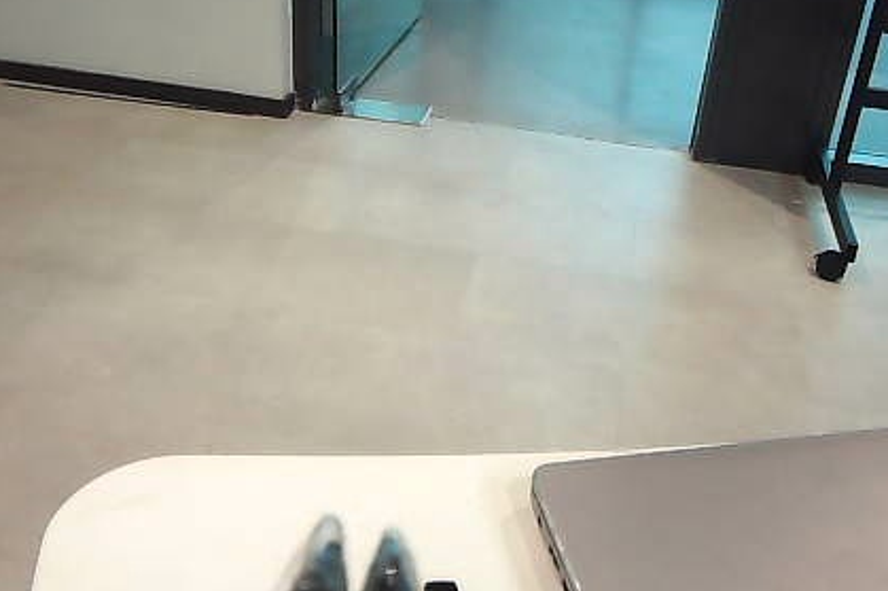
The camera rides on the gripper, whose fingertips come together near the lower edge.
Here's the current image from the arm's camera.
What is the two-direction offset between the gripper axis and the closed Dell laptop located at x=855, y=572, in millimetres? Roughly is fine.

right 167, then down 238

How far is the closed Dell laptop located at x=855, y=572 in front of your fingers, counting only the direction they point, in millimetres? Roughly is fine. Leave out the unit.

198

